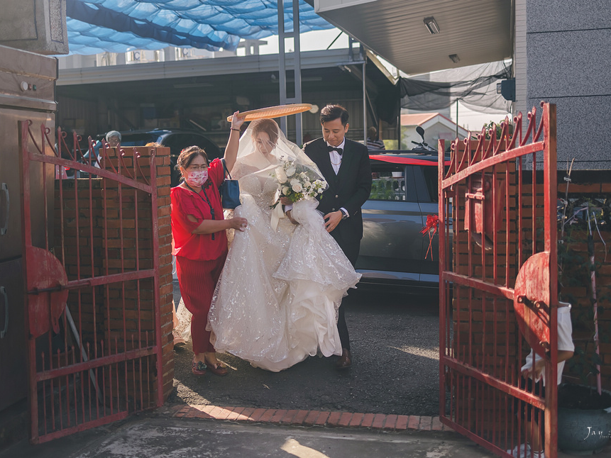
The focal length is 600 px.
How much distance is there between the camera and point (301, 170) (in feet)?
15.8

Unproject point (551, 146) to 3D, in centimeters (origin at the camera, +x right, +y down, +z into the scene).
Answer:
(112, -38, 271)

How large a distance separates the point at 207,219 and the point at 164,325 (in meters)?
0.84

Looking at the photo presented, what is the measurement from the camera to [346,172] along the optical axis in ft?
16.6

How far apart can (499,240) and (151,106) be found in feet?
54.8

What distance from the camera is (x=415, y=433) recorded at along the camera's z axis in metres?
3.71

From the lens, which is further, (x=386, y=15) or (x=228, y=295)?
(x=386, y=15)

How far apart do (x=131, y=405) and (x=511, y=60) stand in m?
10.1

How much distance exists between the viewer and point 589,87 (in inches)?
243

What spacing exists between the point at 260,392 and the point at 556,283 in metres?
2.47

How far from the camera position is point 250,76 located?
15.9 metres

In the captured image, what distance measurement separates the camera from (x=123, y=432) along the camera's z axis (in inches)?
150

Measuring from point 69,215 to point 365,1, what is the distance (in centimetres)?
525

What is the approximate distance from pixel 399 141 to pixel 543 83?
1213cm

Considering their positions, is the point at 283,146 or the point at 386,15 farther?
the point at 386,15

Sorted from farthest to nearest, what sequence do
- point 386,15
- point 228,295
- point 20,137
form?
point 386,15
point 228,295
point 20,137

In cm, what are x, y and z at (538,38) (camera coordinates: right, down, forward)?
(243, -199, 621)

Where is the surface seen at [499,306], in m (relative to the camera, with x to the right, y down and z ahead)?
(1.21, 0.48, 3.69)

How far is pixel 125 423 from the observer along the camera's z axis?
396cm

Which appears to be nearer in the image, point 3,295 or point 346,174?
point 3,295

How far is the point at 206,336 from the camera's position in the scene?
472 centimetres

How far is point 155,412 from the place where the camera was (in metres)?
4.11

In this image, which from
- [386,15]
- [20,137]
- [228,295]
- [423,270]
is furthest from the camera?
[386,15]
